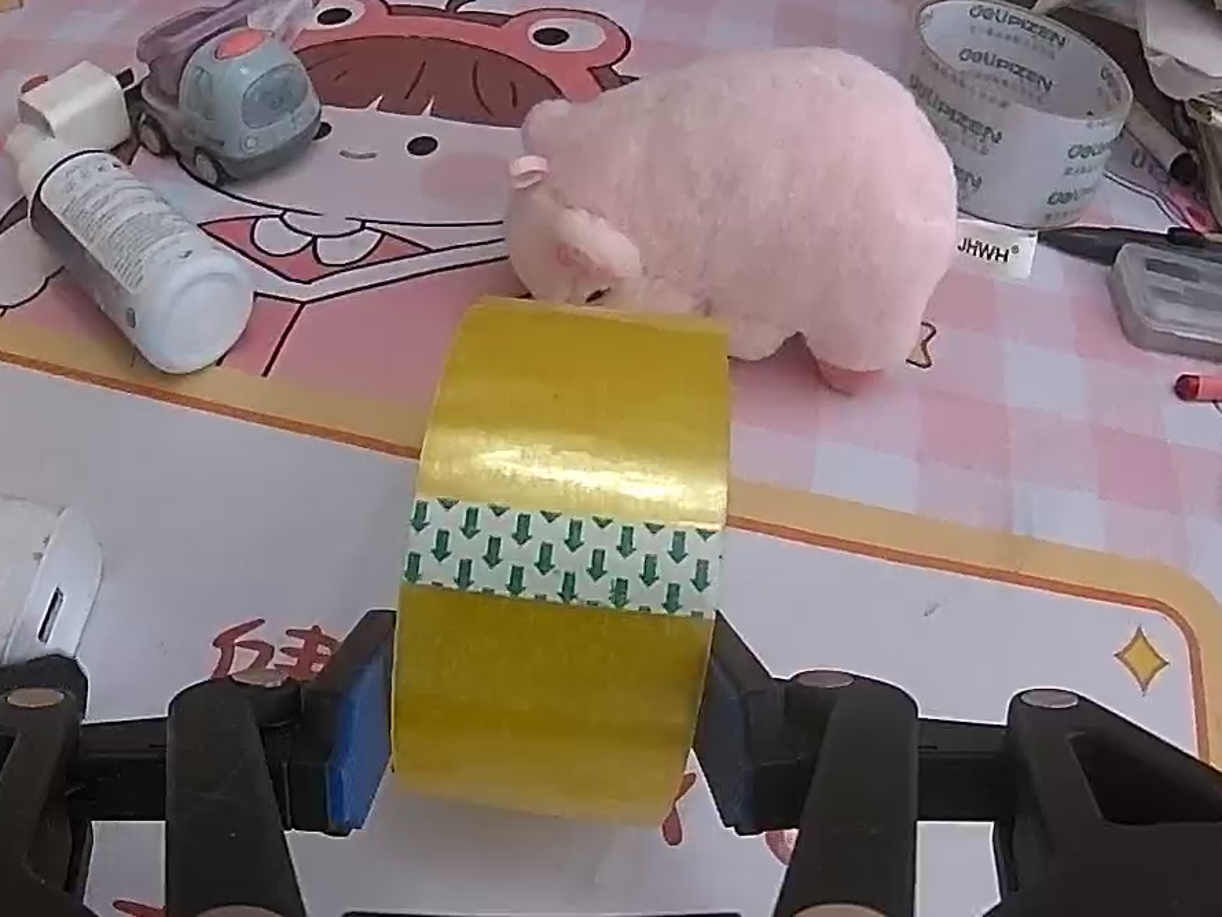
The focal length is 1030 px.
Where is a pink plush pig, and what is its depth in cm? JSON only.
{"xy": [742, 193], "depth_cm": 21.2}
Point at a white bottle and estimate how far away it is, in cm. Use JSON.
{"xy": [124, 248], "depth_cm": 23.4}
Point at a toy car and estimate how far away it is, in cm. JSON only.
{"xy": [234, 103], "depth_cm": 28.0}
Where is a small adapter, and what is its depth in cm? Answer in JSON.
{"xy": [76, 103], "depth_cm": 29.2}
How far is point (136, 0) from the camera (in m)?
0.387
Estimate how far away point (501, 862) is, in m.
0.172
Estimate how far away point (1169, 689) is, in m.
0.194
